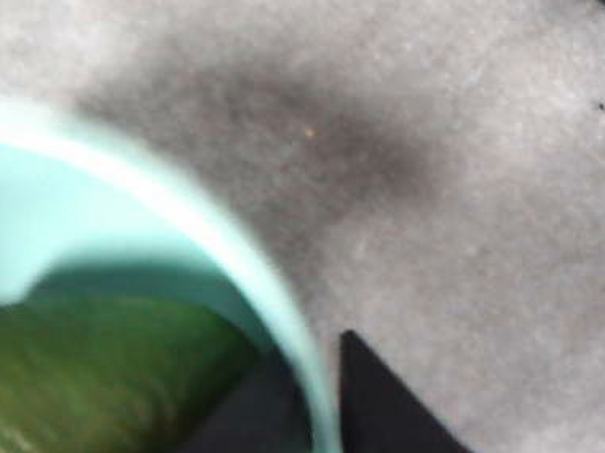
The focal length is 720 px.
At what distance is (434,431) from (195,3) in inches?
3.97

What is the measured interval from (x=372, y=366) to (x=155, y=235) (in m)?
0.060

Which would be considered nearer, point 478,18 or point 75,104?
point 478,18

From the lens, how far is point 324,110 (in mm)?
147

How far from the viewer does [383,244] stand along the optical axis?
14.9cm

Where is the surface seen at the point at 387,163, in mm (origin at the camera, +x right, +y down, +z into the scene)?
(17, -13, 146)

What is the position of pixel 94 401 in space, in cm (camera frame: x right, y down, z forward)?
(-3.1, 2.6, 11.1)

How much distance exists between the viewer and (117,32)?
6.03 inches

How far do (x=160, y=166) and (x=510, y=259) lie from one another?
75 millimetres

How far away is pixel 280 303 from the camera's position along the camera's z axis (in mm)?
141

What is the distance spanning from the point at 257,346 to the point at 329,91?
53 mm

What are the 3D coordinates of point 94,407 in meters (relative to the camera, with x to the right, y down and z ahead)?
(-0.031, 0.027, 0.110)

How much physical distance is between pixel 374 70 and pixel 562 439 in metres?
0.084

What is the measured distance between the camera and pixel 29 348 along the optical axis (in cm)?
11.6

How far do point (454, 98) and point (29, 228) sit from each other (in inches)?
3.55

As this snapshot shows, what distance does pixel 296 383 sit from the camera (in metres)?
0.105

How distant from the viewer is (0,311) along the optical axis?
12.3 cm

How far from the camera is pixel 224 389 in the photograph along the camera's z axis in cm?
12.2

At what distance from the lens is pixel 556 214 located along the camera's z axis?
0.141 m
